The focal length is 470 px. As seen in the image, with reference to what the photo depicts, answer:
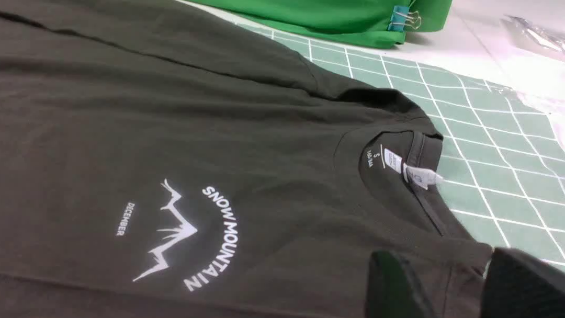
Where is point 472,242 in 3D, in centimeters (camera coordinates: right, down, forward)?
(13.9, 6.2, 35.2)

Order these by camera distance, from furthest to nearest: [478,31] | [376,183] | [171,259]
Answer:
[478,31] > [376,183] > [171,259]

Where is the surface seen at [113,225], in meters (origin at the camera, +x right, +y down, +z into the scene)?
(-0.104, 0.041, 0.289)

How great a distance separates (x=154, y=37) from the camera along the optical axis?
49.4 centimetres

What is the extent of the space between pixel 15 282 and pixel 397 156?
304 mm

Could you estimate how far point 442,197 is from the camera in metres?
0.39

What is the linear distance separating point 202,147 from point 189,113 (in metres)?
0.05

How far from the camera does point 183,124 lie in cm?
39.0

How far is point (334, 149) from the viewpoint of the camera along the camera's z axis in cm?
41.3

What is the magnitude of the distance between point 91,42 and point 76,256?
26.3 cm

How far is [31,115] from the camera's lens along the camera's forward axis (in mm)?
351

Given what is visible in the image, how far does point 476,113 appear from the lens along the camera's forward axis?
1.757ft

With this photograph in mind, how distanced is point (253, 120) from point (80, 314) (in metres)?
0.23

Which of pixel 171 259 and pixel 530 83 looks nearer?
pixel 171 259

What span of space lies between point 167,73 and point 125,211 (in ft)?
0.60

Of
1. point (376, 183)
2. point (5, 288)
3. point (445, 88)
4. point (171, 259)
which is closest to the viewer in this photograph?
point (5, 288)

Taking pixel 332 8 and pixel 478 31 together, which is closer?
pixel 332 8

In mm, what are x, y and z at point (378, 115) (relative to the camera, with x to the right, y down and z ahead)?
(95, -43, 471)

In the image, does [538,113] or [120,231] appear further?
[538,113]

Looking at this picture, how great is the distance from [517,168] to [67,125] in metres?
0.40

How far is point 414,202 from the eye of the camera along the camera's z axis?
0.38m

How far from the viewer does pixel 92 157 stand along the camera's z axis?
33.2cm

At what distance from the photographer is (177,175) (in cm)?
33.9
